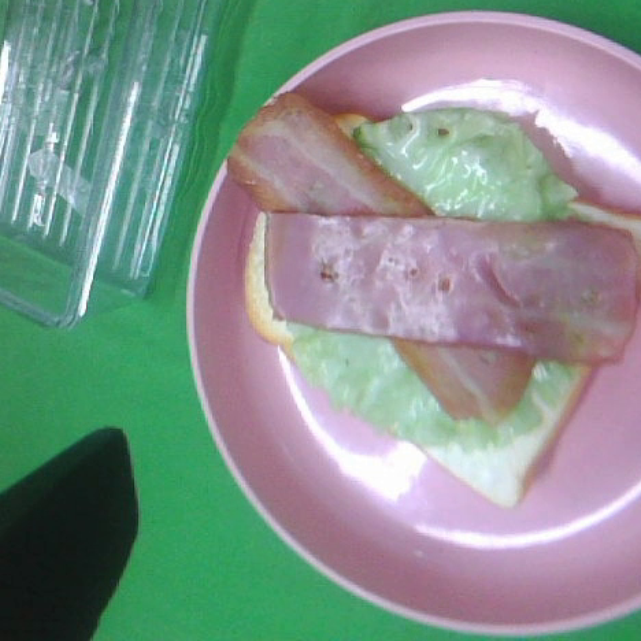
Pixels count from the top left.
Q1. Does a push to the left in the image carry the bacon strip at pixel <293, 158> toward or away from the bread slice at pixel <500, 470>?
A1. away from

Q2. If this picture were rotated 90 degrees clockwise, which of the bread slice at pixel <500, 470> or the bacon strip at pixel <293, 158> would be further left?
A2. the bread slice

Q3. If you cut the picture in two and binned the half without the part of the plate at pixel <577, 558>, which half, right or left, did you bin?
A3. left

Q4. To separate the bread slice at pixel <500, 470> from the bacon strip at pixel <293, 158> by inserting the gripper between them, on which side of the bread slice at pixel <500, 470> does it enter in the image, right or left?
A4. left

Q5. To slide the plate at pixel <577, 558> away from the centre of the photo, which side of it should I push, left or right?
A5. left

